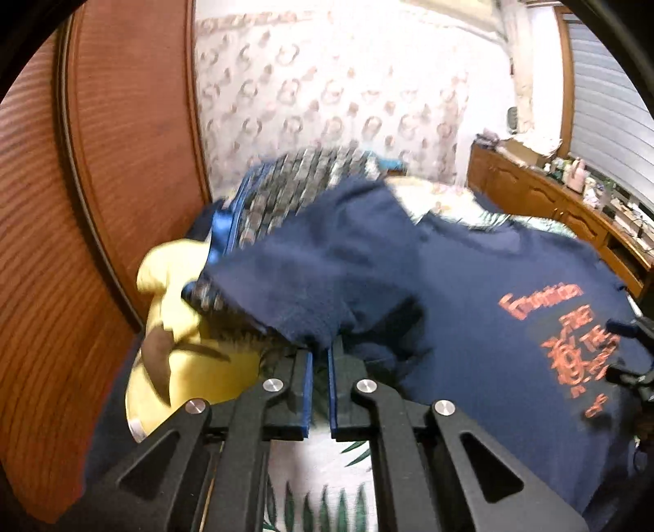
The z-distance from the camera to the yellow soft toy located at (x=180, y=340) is 11.1 in.
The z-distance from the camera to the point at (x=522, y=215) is 51.9 in.
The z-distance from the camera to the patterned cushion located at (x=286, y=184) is 10.6 in.
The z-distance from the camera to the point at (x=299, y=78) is 56.8 in.
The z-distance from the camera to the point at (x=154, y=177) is 25.3 in.
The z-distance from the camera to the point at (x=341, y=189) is 9.0 in.
